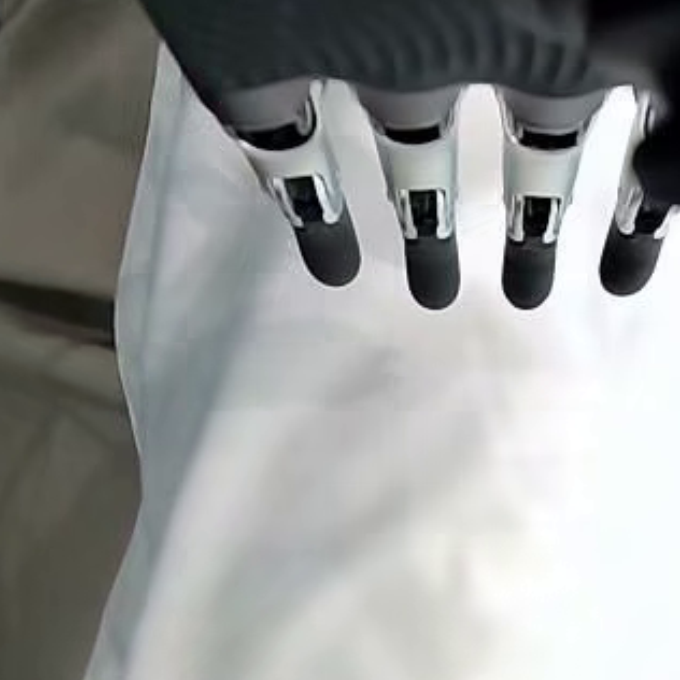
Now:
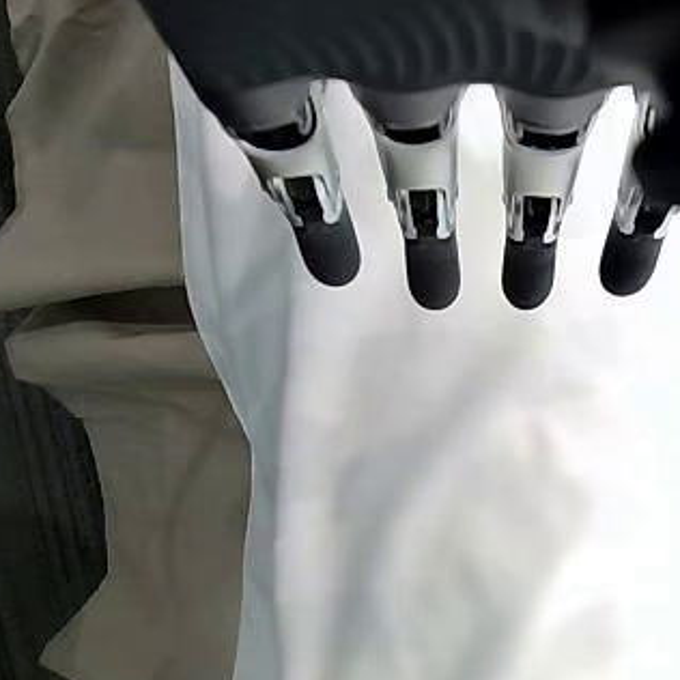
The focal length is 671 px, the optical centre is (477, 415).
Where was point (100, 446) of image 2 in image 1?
out of view
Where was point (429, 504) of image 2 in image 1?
[321, 611]
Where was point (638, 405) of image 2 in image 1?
[561, 547]
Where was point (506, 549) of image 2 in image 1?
[393, 674]
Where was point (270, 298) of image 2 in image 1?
[199, 357]
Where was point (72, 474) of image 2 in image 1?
out of view
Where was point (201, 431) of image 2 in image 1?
[95, 449]
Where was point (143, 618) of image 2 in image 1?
out of view
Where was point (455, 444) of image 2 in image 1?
[363, 553]
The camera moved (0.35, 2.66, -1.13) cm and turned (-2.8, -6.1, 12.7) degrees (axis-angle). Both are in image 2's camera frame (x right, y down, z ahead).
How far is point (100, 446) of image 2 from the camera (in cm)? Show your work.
Same point in image 1: out of view, so can't triangulate
Depth by eye ≈ 43.5 cm
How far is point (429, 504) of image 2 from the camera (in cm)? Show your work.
Same point in image 1: (321, 611)
Lens distortion: small
Without the rotation = (321, 611) rotated by (2.8, 6.1, -12.7) degrees = (437, 594)
Shift in y = 594 - 504 = 90 px
Pixels from centre = 594 - 415 = 179 px
Depth = (focal length * move down - pixels from centre * move ahead) / shift = (671 * 2.66 - 179 * (-1.13)) / 90 = (1784.86 - (-202.27)) / 90 = 1987.13 / 90 = 22.1 cm
